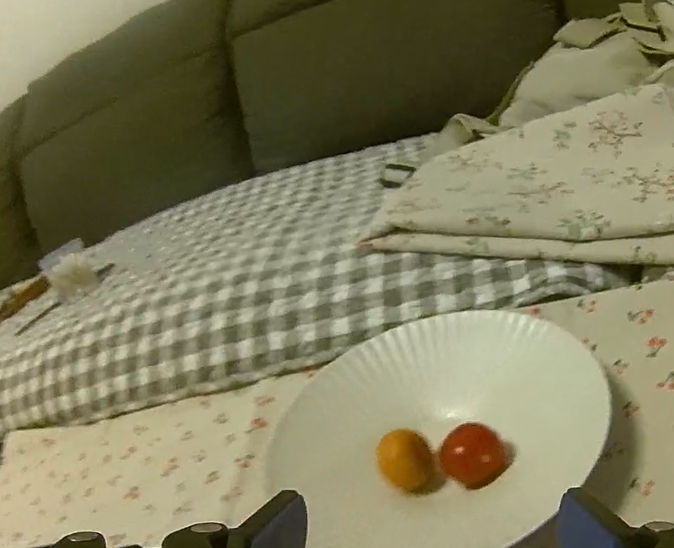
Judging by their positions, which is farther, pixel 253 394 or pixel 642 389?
pixel 253 394

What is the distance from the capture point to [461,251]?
472 mm

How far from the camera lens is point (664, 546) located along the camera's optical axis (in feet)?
0.24

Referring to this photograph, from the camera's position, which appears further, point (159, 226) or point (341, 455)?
point (159, 226)

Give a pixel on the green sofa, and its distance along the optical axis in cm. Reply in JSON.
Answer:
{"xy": [357, 36], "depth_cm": 89.9}

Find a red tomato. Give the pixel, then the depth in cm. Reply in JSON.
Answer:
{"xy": [470, 454], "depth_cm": 29.8}

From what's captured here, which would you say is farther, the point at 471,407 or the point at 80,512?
the point at 80,512

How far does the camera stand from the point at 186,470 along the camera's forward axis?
436mm

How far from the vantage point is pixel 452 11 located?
0.83 meters

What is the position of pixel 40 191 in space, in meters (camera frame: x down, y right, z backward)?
(-0.211, -0.686, -1.176)

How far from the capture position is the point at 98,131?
43.31 inches

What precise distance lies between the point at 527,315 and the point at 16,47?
4.891 feet

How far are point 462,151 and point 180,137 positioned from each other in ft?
2.01

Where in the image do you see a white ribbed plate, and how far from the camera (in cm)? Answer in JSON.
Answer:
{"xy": [556, 361], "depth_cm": 33.0}

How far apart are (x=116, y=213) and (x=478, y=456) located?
99.5 centimetres

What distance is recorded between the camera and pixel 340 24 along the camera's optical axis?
0.91 m

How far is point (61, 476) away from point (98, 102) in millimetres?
848

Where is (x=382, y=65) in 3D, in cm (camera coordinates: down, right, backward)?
(-34.2, 6.3, -88.4)

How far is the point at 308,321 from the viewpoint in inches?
19.49

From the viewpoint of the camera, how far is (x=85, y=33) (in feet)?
4.02
